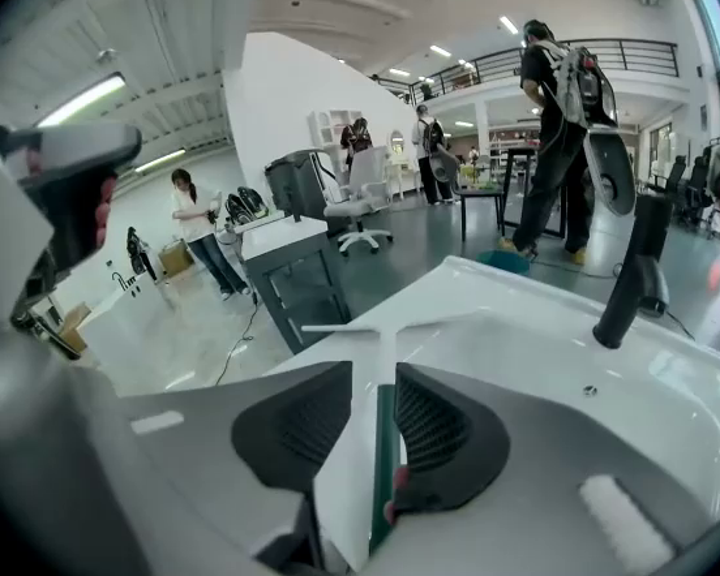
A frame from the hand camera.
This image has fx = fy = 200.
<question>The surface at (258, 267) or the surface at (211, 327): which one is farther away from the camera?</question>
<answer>The surface at (211, 327), I'd say.</answer>
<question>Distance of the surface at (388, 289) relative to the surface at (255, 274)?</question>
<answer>Somewhere around 0.74 m.</answer>
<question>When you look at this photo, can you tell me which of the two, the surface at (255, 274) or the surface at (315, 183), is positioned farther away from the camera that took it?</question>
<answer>The farther one is the surface at (315, 183).</answer>
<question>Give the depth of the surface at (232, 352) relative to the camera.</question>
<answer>It's 1.43 m away.</answer>
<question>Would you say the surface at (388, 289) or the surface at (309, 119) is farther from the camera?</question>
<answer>The surface at (309, 119) is further.</answer>
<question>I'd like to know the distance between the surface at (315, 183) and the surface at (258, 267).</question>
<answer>Just about 1.55 m.</answer>
